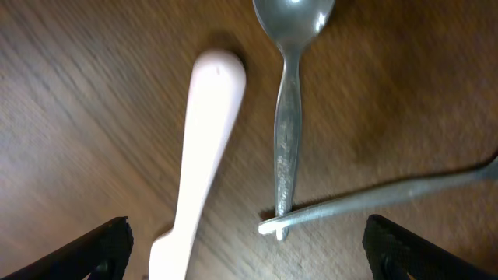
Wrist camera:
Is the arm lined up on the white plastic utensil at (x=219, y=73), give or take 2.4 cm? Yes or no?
no
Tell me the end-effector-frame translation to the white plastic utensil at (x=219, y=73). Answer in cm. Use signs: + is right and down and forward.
-1.1, -5.2, 3.0
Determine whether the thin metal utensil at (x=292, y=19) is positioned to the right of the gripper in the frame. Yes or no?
yes
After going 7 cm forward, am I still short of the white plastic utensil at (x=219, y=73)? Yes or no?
no
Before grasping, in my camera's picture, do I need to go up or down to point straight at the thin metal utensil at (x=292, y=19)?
up
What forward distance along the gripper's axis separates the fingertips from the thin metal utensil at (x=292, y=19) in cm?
3.3
